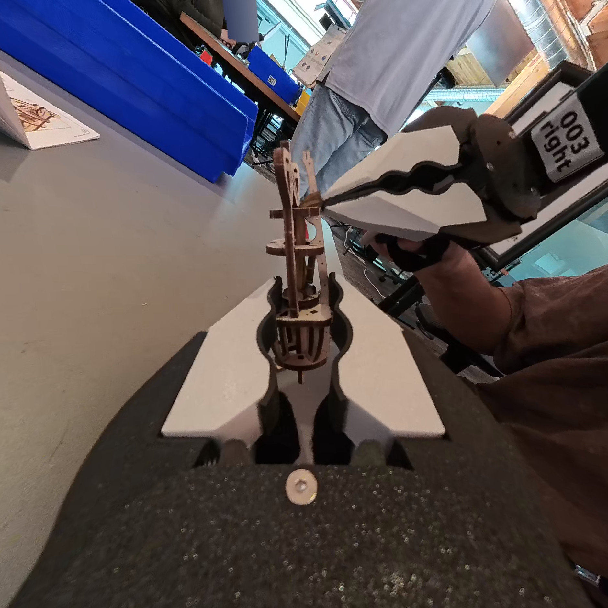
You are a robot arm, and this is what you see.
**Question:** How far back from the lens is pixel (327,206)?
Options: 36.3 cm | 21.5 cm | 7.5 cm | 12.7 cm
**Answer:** 12.7 cm

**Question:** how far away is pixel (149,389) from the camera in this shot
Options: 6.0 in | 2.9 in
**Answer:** 2.9 in

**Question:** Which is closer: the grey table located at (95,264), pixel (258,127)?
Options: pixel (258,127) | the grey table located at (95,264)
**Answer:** the grey table located at (95,264)

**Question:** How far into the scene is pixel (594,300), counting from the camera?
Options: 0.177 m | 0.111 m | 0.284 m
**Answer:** 0.284 m

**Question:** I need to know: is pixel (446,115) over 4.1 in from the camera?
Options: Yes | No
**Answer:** Yes

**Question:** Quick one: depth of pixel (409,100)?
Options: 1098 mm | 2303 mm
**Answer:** 1098 mm

